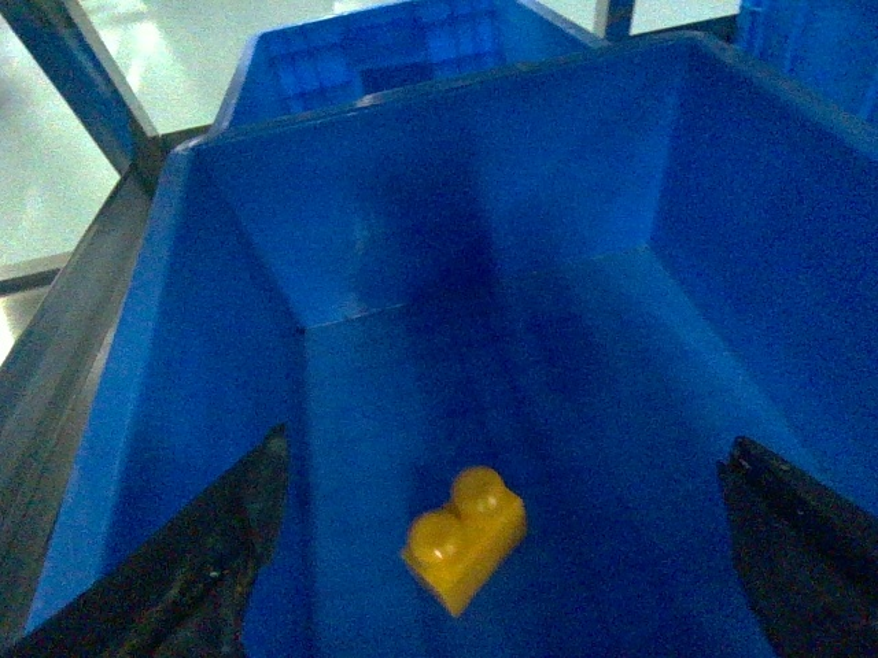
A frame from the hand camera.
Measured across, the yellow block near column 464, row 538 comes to 0.062 meters.
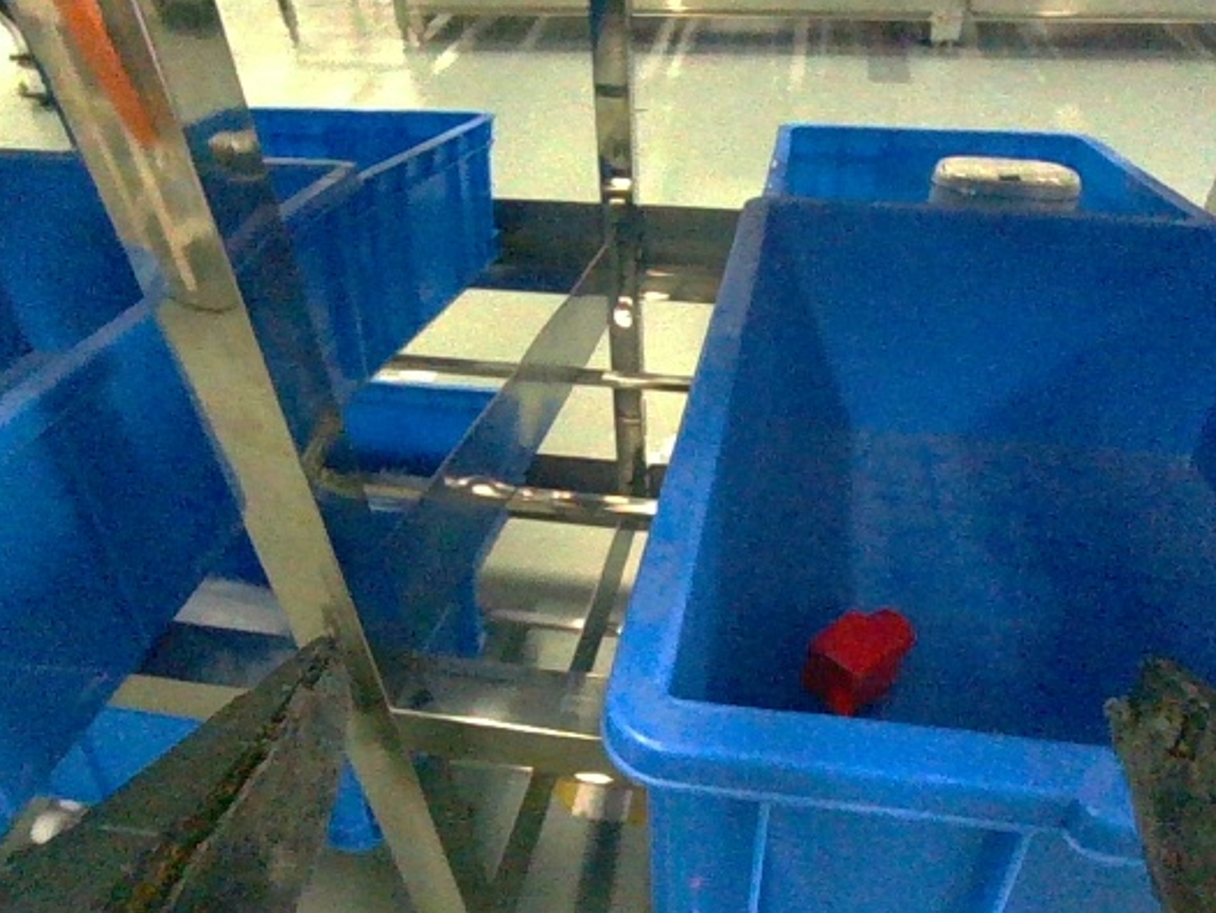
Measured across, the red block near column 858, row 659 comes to 0.060 meters.
